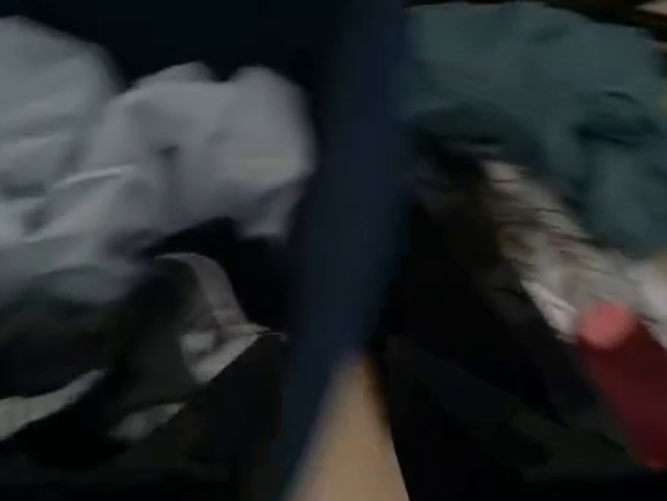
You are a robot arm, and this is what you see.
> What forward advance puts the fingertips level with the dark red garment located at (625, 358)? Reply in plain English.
26.2 centimetres from the fingertips.
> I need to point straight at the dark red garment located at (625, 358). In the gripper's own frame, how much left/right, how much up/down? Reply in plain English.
You'd move 24.8 centimetres to the right and 14.9 centimetres down.
